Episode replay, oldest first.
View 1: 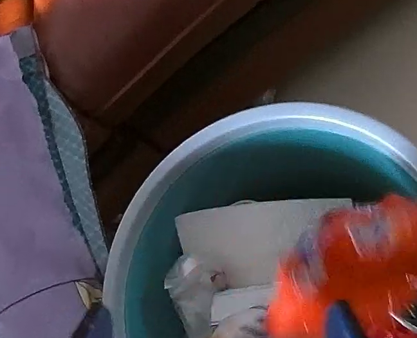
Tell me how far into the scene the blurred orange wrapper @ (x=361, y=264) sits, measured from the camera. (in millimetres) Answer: Depth: 162 mm.
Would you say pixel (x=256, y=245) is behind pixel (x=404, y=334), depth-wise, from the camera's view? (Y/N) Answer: Y
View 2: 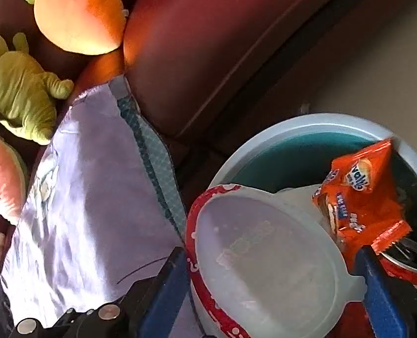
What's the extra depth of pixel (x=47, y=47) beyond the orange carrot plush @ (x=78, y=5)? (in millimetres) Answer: By about 124 mm.
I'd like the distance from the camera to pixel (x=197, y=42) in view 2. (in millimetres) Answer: Maybe 474 mm.
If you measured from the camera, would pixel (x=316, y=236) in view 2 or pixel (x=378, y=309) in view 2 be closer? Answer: Pixel (x=378, y=309) in view 2 is closer.
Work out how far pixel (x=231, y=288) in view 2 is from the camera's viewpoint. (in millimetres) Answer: Around 118 mm.
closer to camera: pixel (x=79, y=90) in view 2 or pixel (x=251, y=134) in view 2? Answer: Pixel (x=251, y=134) in view 2 is closer.
